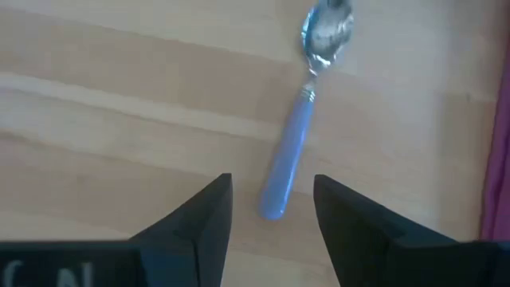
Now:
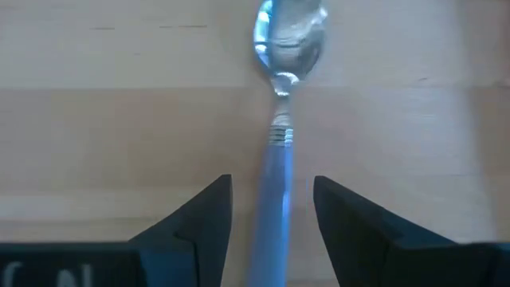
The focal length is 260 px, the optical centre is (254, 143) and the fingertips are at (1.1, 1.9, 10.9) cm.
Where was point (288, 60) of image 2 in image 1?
[321, 47]
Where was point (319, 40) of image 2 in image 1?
[346, 37]
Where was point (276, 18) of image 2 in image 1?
[318, 17]
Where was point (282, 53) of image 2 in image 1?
[317, 41]
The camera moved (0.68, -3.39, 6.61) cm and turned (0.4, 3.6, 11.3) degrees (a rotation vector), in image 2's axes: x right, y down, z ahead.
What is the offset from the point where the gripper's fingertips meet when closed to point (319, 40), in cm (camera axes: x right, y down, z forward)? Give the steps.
In image 1: (346, 37)
Lens distortion: small
Without the rotation = (346, 37) rotated by (-0.4, -3.6, -11.3) degrees = (306, 27)
Parallax in x = 306 - 319 = -13 px
Pixels from centre = 306 - 254 = 52 px
Depth = (focal length × move right - pixels from centre × move ahead) / parallax = (260 × 0.68 - 52 × 6.61) / (-13) = (176.8 - 343.72) / (-13) = -166.92 / (-13) = 12.8 cm
Right of the camera = (x - centre x) × depth / focal length = (319 - 254) × 12.8 / 260 = 3.2 cm
Down from the camera = (y - centre y) × depth / focal length = (40 - 143) × 12.8 / 260 = -5.1 cm
Offset = (right, down, depth) - fingertips = (3.2, -5.1, 12.8) - (1.1, 1.9, 10.9) = (2.1, -7.0, 1.9) cm
If I closed now, would that point be between the fingertips? no
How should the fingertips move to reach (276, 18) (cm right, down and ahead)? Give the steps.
In image 1: (318, 17)
Lens distortion: small
Without the rotation = (318, 17) rotated by (-0.4, -3.6, -11.3) degrees = (276, 12)
Parallax in y = 12 - 18 = -6 px, too small to triangulate
Estimated depth ≈ 12.5 cm
Right of the camera = (x - centre x) × depth / focal length = (276 - 254) × 12.5 / 260 = 1.1 cm
Down from the camera = (y - centre y) × depth / focal length = (18 - 143) × 12.5 / 260 = -6.0 cm
Offset = (right, down, depth) - fingertips = (1.1, -6.0, 12.5) - (1.1, 1.9, 10.9) = (0.0, -7.9, 1.6) cm
If I closed now, would that point be between the fingertips? no
